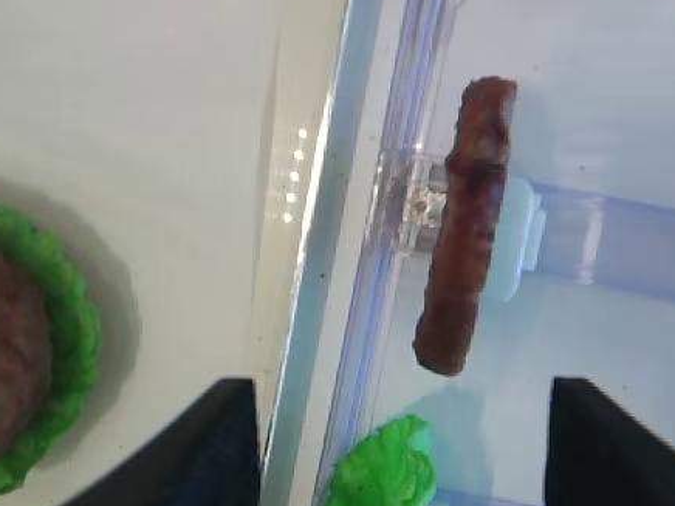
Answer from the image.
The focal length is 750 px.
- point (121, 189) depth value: 304 mm.
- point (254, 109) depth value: 293 mm.
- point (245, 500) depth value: 112 mm.
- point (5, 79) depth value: 304 mm.
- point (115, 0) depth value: 295 mm.
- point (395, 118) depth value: 286 mm.
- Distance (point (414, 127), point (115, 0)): 121 mm.
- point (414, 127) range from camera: 286 mm.
